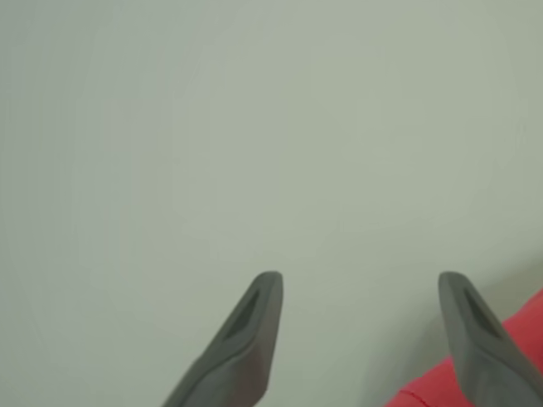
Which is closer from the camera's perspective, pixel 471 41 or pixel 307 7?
pixel 307 7

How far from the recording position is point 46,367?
49.1 centimetres

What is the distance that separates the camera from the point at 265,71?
1.680 feet

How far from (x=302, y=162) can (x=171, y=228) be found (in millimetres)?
184

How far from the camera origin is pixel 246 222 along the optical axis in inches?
21.45

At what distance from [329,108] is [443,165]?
243 millimetres

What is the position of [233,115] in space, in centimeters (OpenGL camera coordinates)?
(-4.2, 10.4, -51.1)

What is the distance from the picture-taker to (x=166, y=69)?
0.474 m

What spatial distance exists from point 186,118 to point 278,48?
0.455 ft

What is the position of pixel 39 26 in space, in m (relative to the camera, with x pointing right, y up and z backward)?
(-0.208, 0.161, -0.426)

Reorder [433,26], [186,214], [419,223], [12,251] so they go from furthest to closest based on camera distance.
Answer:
[419,223]
[433,26]
[186,214]
[12,251]

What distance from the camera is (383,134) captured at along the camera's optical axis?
0.597 meters

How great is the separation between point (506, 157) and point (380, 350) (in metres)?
0.441

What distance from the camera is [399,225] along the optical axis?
647 mm

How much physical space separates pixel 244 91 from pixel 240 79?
14 mm

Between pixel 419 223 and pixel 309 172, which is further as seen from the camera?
pixel 419 223

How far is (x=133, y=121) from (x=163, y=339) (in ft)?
0.859

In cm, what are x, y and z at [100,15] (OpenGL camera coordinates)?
(-16.1, 18.1, -44.2)

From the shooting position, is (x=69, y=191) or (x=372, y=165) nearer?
(x=69, y=191)

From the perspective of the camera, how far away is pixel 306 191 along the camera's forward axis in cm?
56.9

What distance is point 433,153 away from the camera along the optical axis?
641 millimetres

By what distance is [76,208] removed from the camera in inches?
18.55

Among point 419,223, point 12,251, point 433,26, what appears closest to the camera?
point 12,251
